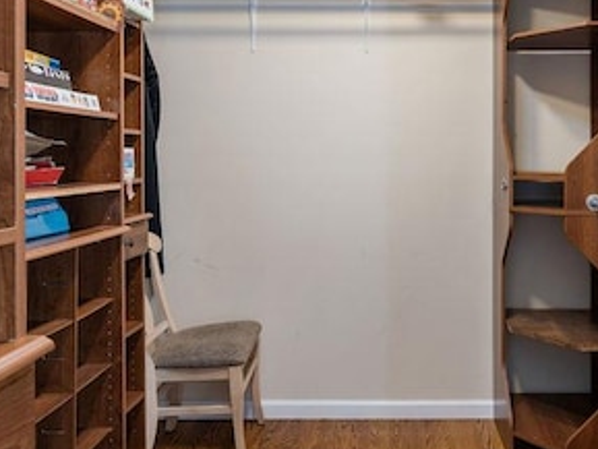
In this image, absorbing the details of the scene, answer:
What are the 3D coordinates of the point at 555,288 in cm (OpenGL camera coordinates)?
(118, -29, -235)

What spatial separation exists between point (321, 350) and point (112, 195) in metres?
1.31

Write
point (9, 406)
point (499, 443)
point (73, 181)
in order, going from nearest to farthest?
point (9, 406) → point (73, 181) → point (499, 443)

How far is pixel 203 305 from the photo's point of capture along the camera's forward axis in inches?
107

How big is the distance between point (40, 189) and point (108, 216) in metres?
0.33

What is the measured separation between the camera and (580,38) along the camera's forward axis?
1.94 meters

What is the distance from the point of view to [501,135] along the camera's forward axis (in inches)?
81.6

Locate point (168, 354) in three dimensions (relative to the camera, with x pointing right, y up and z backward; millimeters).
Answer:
(-455, -474, -2247)

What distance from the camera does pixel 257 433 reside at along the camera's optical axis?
2.59m

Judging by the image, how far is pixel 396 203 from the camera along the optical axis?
2.49 meters

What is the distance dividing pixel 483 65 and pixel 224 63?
47.1 inches

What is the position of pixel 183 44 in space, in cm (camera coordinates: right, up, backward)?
(-51, 84, -257)

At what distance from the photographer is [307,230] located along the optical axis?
2583 millimetres

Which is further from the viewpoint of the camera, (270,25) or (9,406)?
(270,25)

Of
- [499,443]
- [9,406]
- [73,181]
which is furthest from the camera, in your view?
[499,443]

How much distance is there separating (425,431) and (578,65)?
5.85 ft

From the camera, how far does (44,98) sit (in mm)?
1386

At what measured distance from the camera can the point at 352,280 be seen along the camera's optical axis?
2.57 metres

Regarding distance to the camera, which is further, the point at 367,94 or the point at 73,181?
the point at 367,94

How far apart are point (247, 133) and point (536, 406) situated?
5.85 ft

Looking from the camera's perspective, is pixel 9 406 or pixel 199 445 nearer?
pixel 9 406

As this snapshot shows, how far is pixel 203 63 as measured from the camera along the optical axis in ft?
8.40

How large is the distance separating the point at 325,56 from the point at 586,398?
1.96 meters
